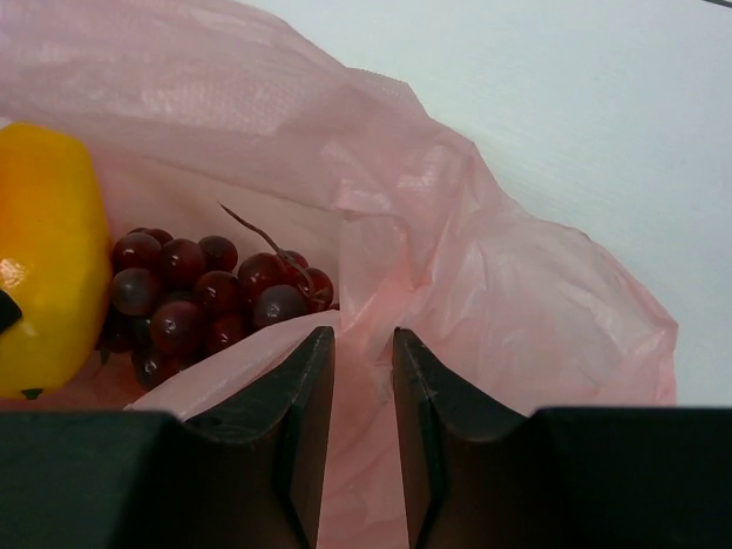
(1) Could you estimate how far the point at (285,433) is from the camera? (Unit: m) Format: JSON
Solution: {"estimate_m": 0.069}
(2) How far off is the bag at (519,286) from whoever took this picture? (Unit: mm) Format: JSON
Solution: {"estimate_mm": 193}
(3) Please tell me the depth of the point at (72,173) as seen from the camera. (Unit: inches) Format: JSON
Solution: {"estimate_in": 7.3}
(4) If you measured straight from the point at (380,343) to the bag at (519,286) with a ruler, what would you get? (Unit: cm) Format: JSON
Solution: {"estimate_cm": 7.4}
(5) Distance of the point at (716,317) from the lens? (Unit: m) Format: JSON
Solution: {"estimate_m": 0.199}
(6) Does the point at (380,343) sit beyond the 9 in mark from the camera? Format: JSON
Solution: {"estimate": false}
